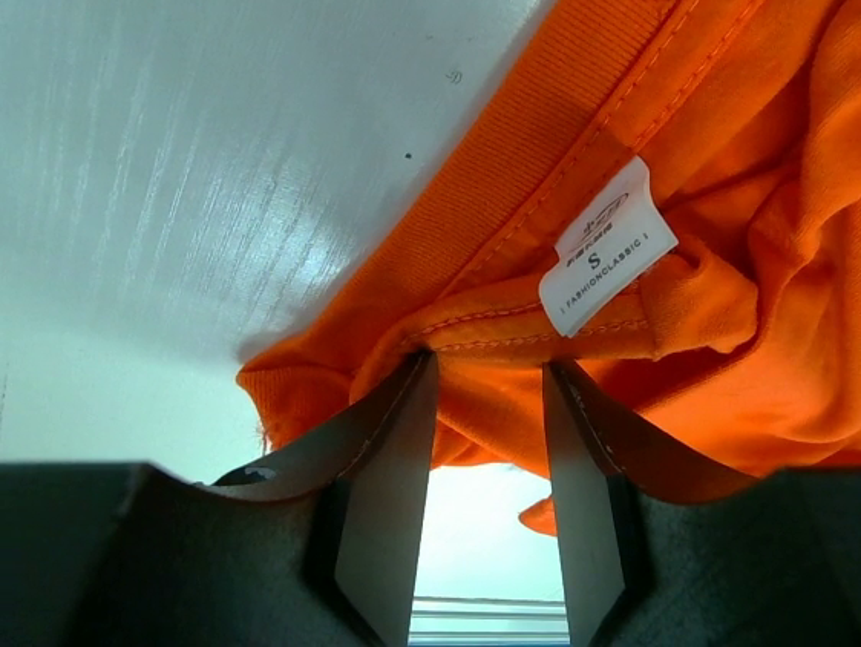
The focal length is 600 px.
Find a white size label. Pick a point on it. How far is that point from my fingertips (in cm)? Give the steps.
Where the fingertips would meet: at (478, 366), depth ≈ 14.9 cm
White size label: at (608, 247), depth ≈ 10.0 cm
Ahead = object depth - fingertip depth = 10.0 - 14.9 = -4.9 cm
Right of the fingertips ≈ 2.2 cm
Down from the fingertips ≈ -2.5 cm
Straight-line distance = √(ahead² + right² + down²) = √((-4.9)² + 2.2² + (-2.5)²) = 5.9 cm
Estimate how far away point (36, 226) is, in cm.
10.8
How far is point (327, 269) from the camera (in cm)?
12.5
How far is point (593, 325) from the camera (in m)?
0.12
